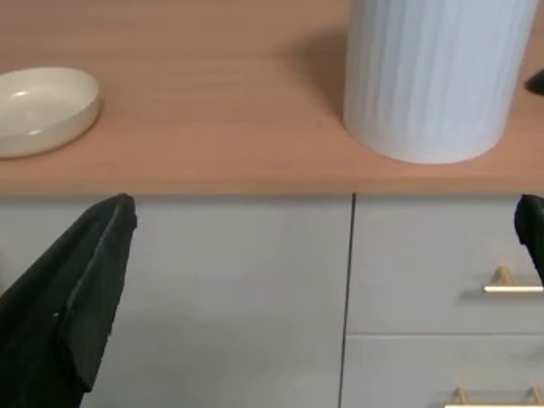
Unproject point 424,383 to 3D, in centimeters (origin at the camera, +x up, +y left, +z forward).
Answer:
(-23.3, -19.8, 63.9)

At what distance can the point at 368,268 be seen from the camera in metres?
0.50

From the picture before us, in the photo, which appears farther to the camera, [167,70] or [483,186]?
[167,70]

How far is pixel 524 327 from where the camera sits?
22.03 inches

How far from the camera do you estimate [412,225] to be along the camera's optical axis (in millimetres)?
457

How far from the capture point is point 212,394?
690 mm

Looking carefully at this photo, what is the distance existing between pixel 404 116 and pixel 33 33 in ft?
1.78

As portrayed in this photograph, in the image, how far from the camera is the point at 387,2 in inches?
14.23

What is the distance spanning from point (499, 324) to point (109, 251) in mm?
546

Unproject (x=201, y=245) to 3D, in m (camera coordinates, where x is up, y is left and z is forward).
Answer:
(-0.040, 0.066, 0.486)

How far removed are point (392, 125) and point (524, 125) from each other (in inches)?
5.70

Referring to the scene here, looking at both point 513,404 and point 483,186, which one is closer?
point 483,186

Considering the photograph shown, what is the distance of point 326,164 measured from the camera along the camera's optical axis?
42.4cm

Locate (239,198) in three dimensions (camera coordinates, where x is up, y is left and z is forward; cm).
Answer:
(0.5, 2.7, 44.1)

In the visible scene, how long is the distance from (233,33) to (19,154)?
0.34 metres

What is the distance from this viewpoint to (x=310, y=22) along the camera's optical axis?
2.248ft

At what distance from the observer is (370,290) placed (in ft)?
1.70

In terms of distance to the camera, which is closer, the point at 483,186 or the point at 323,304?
the point at 483,186

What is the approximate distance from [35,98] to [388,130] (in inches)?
14.06

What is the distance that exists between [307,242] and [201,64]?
0.835 ft

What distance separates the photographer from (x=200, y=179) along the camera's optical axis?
1.366 feet
